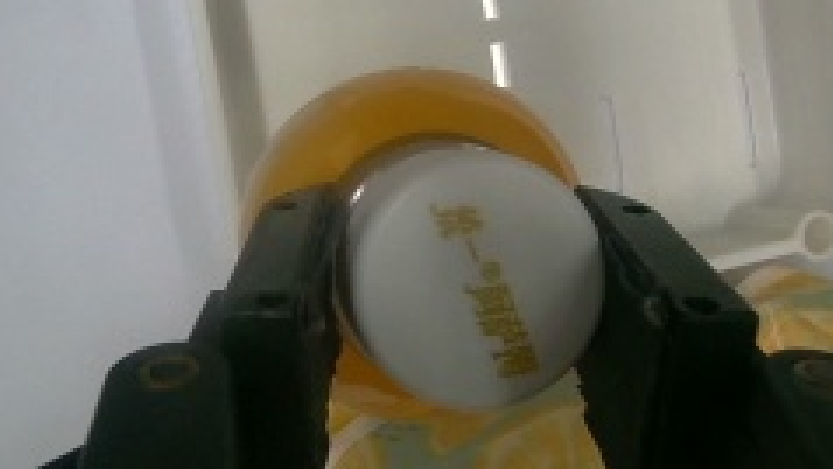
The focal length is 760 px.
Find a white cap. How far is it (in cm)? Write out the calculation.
Location: (474, 288)
Endpoints: (472, 148), (472, 407)
Size in the image = 407 - 148 = 259 px
Actual size ≈ 3.1 cm
Depth = focal length × actual size / size in the image = 760 × 3.1 / 259 = 9.1 cm
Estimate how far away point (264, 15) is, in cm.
24.4
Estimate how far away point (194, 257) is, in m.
0.245
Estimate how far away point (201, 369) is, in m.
0.071
